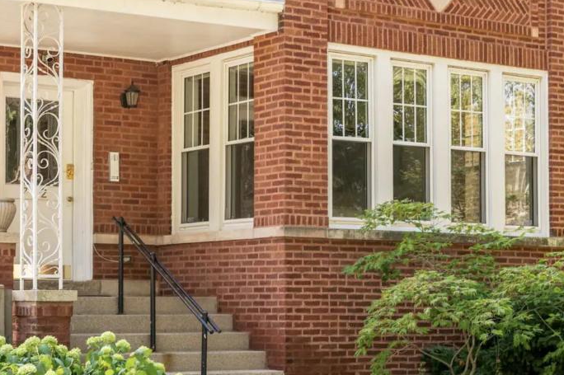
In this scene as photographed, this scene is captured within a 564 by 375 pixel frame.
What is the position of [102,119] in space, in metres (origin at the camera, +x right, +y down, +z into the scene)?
(-2.14, -0.81, 14.30)

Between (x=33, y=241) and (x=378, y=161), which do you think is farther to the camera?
(x=378, y=161)

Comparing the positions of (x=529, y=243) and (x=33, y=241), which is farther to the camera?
(x=529, y=243)

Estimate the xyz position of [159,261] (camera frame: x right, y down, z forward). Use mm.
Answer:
(-1448, 877, 14160)

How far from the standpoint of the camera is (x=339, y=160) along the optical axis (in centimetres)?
1350

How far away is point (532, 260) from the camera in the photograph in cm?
1470

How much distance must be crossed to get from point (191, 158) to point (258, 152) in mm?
1431

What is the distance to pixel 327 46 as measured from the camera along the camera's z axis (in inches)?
525

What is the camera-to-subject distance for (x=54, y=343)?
9.26 metres

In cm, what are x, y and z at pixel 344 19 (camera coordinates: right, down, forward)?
(70, -189, 1352)

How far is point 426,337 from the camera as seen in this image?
13.8 m

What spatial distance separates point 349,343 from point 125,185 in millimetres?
3385

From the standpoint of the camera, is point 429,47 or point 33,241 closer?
point 33,241

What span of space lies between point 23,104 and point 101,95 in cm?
255

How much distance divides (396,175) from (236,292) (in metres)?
2.32

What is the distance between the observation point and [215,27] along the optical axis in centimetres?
1297

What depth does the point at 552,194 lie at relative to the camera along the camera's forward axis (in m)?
14.9

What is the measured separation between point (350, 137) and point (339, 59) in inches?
34.8

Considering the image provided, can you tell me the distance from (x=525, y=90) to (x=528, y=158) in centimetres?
85

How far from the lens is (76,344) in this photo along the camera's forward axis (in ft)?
40.3

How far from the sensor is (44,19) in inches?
492
